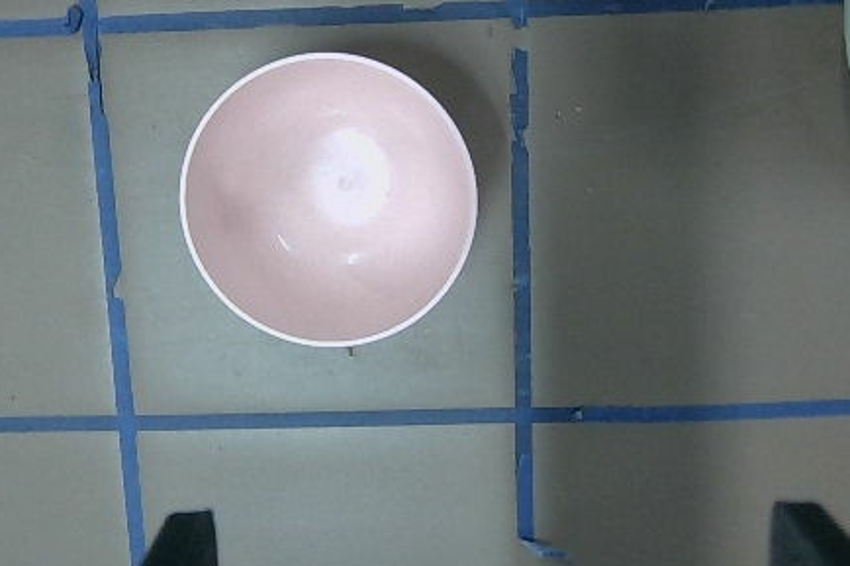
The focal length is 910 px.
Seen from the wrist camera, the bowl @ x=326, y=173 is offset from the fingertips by 2.6 in left.
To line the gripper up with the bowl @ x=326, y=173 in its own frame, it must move 1.4 in up.
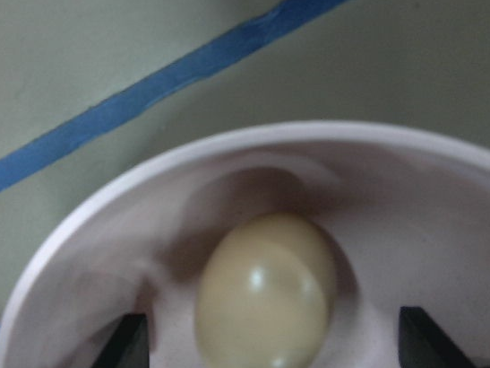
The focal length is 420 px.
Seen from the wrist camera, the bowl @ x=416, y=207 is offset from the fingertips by 2.0 in right.
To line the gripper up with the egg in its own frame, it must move 1.0 in up.
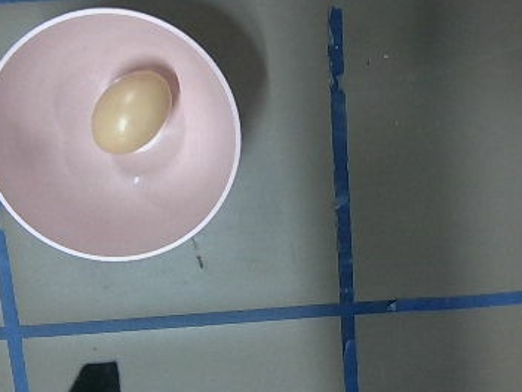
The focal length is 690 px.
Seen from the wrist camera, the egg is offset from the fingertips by 4.0 in left.
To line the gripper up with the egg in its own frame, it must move 1.5 in up.
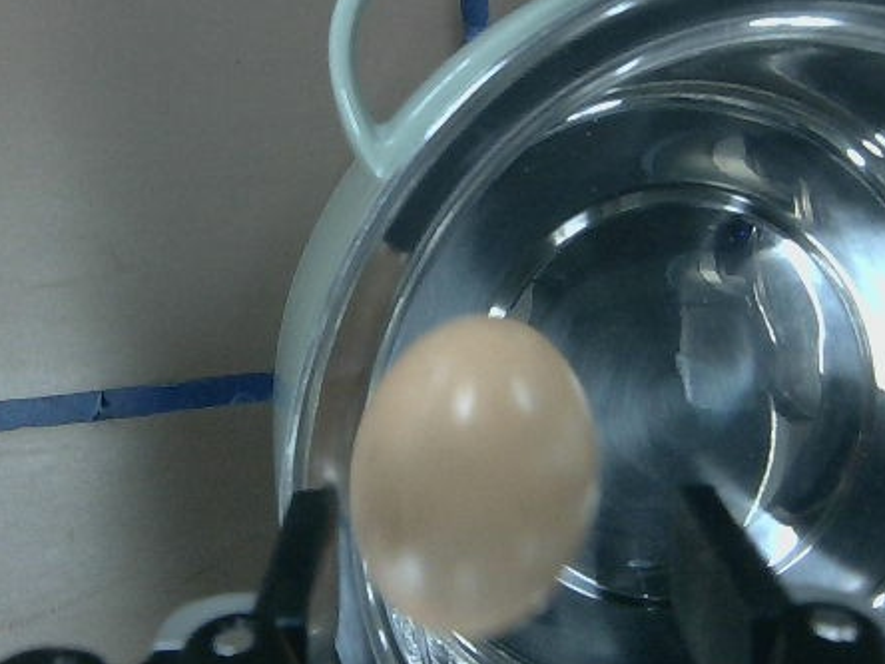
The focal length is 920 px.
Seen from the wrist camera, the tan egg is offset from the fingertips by 0.1 in left.
